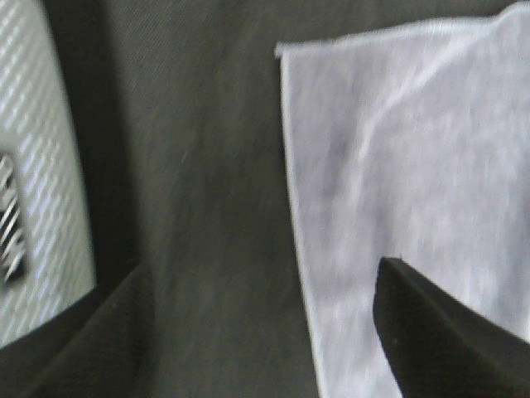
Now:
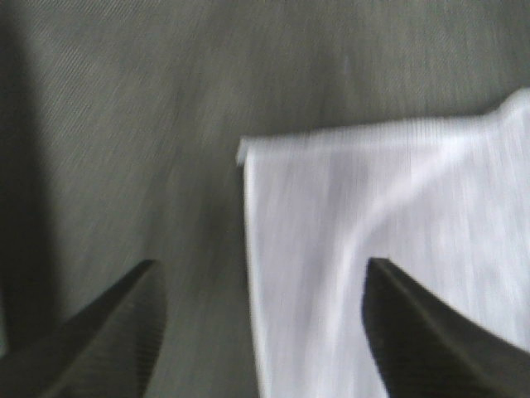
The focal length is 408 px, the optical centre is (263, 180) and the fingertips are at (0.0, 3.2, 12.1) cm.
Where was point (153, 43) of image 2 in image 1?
out of view
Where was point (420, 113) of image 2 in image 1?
[431, 14]
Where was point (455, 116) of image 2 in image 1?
[462, 17]
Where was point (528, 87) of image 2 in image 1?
out of view
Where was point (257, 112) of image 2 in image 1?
[292, 12]
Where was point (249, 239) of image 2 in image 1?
[285, 121]
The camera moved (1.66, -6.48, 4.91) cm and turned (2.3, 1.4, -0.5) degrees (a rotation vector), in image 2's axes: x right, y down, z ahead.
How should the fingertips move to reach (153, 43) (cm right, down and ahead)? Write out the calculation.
Same point in image 1: out of view, so can't triangulate
Estimated depth ~ 25.4 cm
Right of the camera = (x - centre x) * depth / focal length = (153 - 263) * 25.4 / 408 = -6.8 cm
Down from the camera = (y - centre y) * depth / focal length = (43 - 180) * 25.4 / 408 = -8.5 cm
From the fingertips = (right, down, depth) - fingertips = (-6.8, -8.5, 25.4) - (0.0, 3.2, 12.1) = (-6.8, -11.7, 13.3) cm
Would closing now pinch that exact spot? no
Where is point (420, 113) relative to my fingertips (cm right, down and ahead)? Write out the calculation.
Same point in image 1: (431, 14)
Lens distortion: small
Corrected for the turn = (431, 14) rotated by (-2.3, -1.4, 0.5) degrees = (418, 36)
Disparity in y = 36 - 113 = -77 px
Pixels from centre = 36 - 180 = -144 px
Depth = (focal length * move down - pixels from centre * move ahead) / disparity = (408 * (-6.48) - (-144) * 4.91) / (-77) = (-2643.84 - (-707.04)) / (-77) = -1936.8 / (-77) = 25.2 cm
Right of the camera = (x - centre x) * depth / focal length = (420 - 263) * 25.2 / 408 = 9.7 cm
Down from the camera = (y - centre y) * depth / focal length = (113 - 180) * 25.2 / 408 = -4.1 cm
From the fingertips = (right, down, depth) - fingertips = (9.7, -4.1, 25.2) - (0.0, 3.2, 12.1) = (9.7, -7.3, 13.1) cm
Would closing now pinch that exact spot? no
